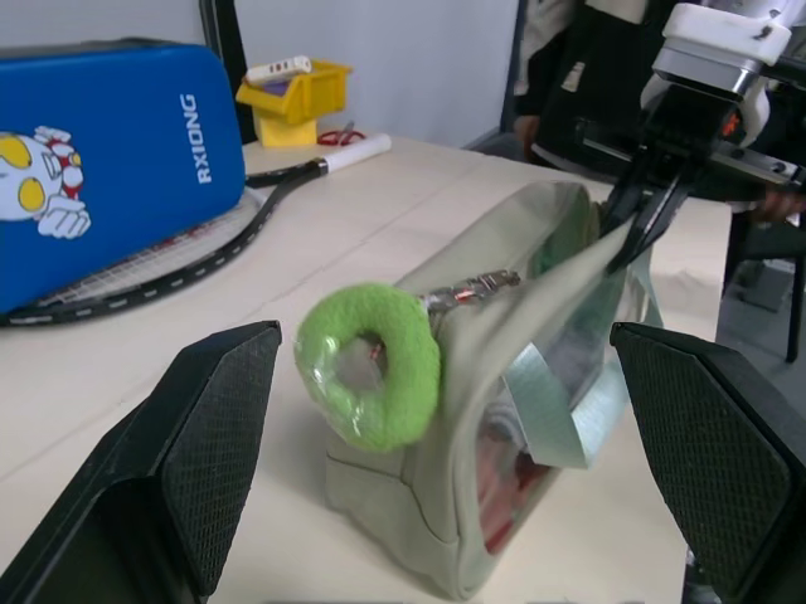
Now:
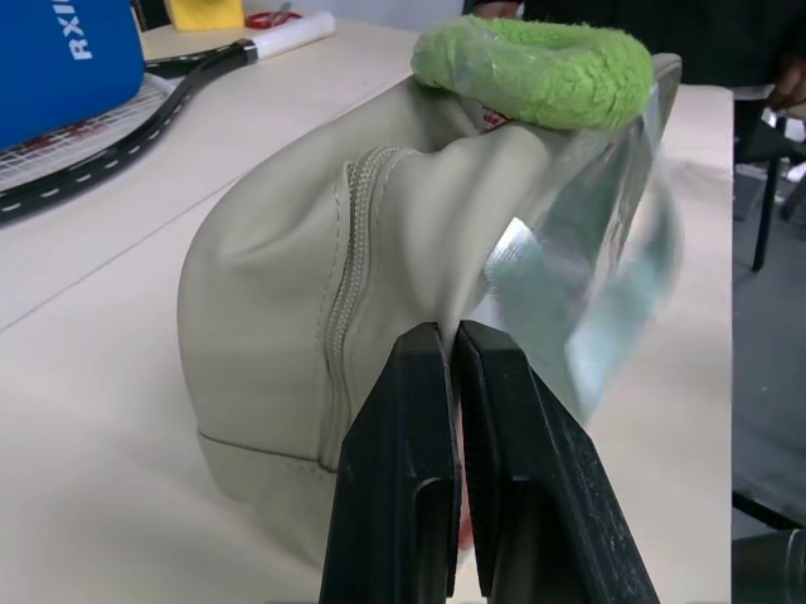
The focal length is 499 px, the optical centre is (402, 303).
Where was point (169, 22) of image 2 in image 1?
[256, 139]
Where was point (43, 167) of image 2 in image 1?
[170, 262]
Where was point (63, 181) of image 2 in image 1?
[186, 274]
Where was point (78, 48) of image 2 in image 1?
[203, 175]
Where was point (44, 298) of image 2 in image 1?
hidden
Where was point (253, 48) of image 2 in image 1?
[325, 165]
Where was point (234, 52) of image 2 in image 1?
[310, 168]
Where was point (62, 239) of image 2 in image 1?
[185, 318]
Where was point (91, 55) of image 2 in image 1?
[210, 179]
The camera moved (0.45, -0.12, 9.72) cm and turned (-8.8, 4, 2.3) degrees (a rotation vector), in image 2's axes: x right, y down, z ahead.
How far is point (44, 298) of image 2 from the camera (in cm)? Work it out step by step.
Match in image 1: hidden, so can't triangulate
Depth ≈ 29.6 cm
